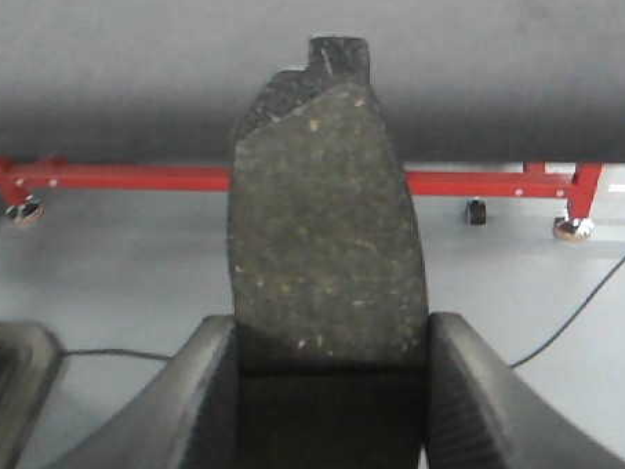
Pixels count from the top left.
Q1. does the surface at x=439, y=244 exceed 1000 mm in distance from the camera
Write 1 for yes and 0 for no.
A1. 1

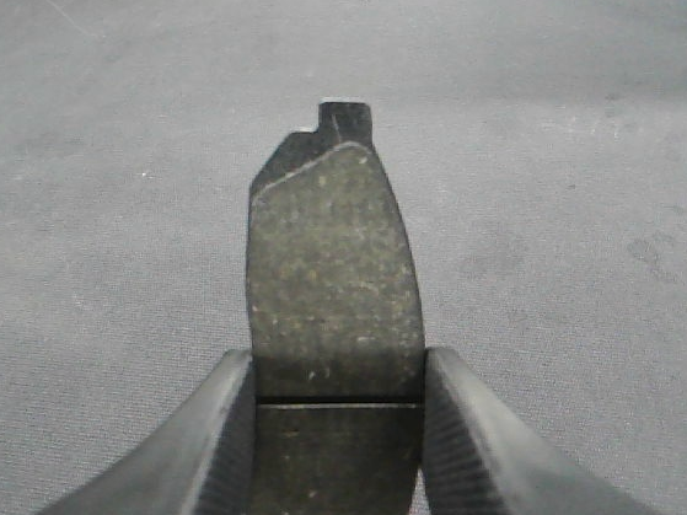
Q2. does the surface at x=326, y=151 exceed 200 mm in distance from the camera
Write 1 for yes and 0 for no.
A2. 0

